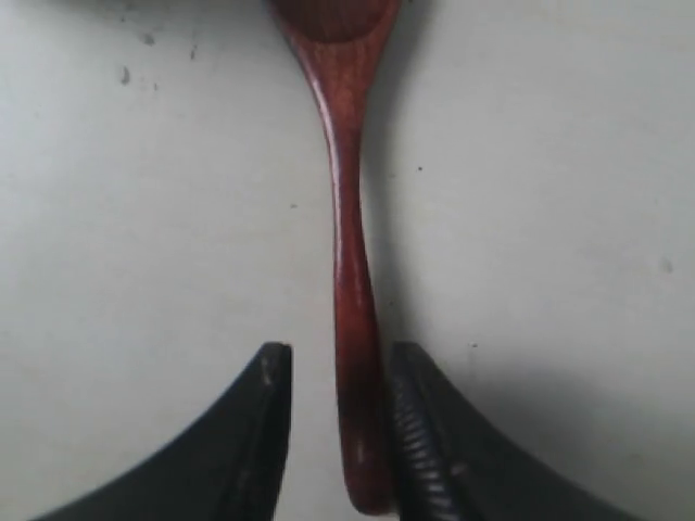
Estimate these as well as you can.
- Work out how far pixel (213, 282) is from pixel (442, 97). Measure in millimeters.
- The distance is about 85 millimetres.
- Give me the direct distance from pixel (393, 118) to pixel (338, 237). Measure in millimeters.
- I get 39 millimetres.
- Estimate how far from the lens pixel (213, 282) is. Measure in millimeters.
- It's 155 millimetres away.
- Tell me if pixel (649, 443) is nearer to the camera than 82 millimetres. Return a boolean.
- false
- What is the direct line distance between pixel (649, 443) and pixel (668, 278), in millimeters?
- ~47 millimetres
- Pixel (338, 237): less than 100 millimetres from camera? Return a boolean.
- false
